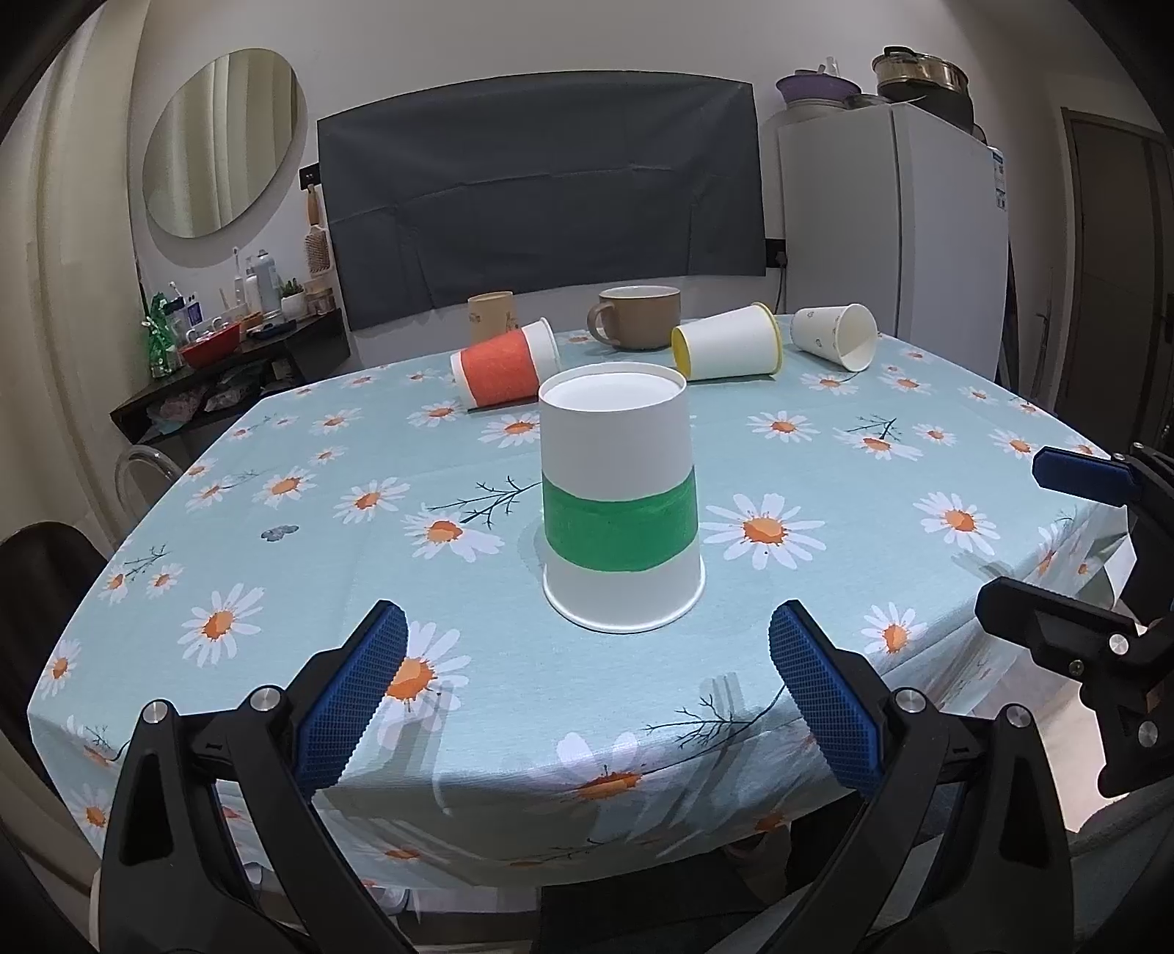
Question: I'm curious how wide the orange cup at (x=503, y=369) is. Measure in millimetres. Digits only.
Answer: 59

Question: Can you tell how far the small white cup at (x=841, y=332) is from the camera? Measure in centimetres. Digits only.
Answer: 41.2

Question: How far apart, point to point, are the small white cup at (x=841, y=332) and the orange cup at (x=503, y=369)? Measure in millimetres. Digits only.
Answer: 353

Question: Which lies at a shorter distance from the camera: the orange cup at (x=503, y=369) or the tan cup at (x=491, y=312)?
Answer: orange cup

